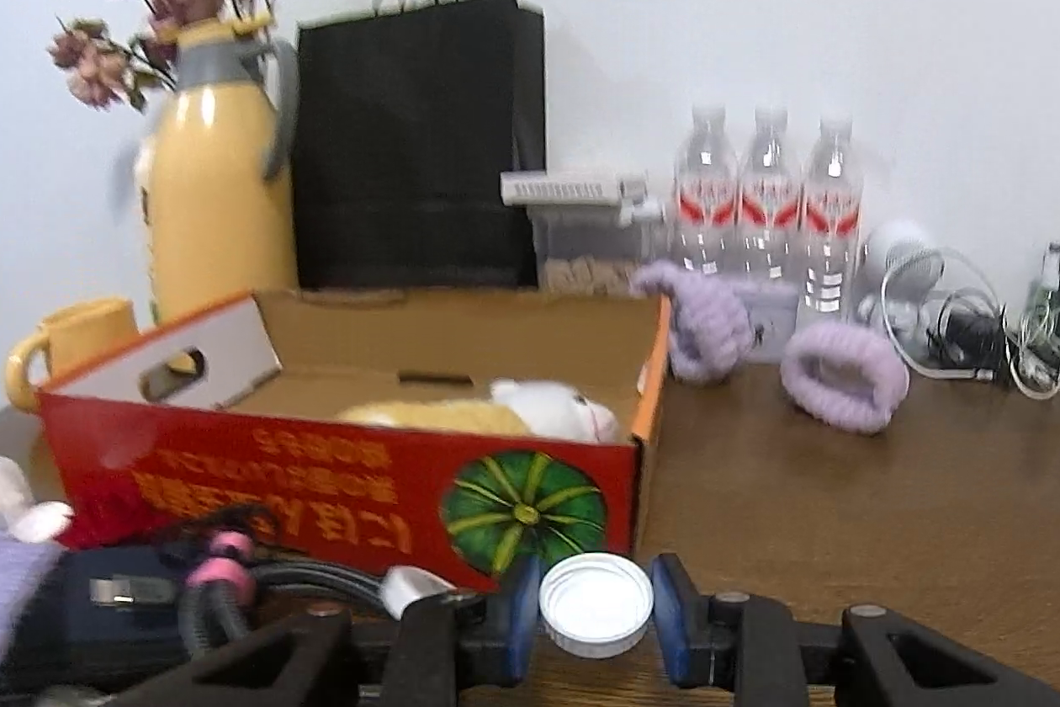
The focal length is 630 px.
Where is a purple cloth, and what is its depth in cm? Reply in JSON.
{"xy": [709, 332], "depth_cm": 43.9}
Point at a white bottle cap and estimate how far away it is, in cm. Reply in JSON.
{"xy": [592, 598], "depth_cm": 12.4}
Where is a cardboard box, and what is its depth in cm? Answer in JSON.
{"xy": [246, 377], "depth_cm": 42.6}
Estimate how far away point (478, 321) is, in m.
0.43
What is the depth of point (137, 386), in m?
0.32
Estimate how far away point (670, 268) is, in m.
0.45
